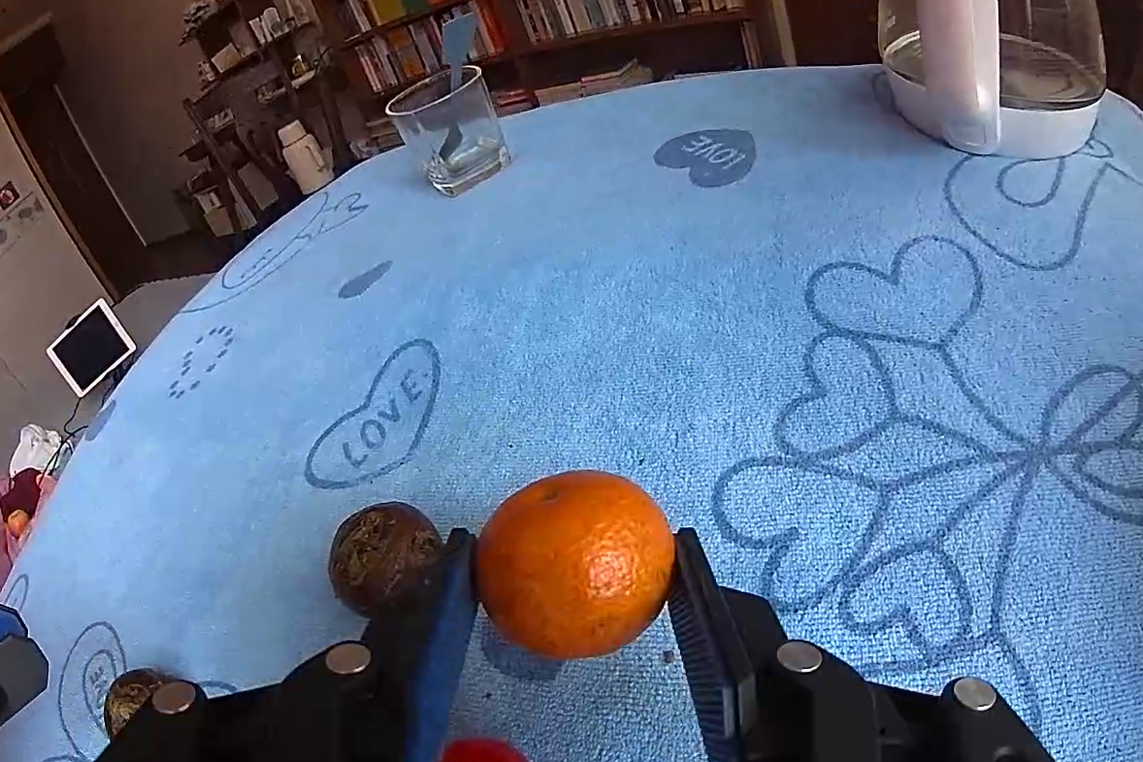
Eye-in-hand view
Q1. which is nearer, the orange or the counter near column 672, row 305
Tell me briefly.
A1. The orange, by the look of it.

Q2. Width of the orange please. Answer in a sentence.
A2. My estimate is 0.037 meters.

